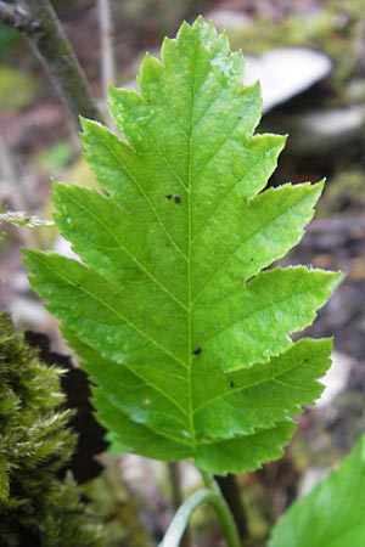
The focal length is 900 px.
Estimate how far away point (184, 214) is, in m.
0.177
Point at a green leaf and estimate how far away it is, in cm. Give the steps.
Pixel: (190, 266)
Edge pixels: (183, 26), (205, 467)
Apparent size = sqrt((205 - 183)^2 + (467 - 26)^2) = 442 px
Real size ≈ 8.8 cm
Distance = focal length * real size / apparent size = 900 * 8.8 / 442 = 17.9 cm
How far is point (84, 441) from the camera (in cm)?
20.8
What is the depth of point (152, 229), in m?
0.178
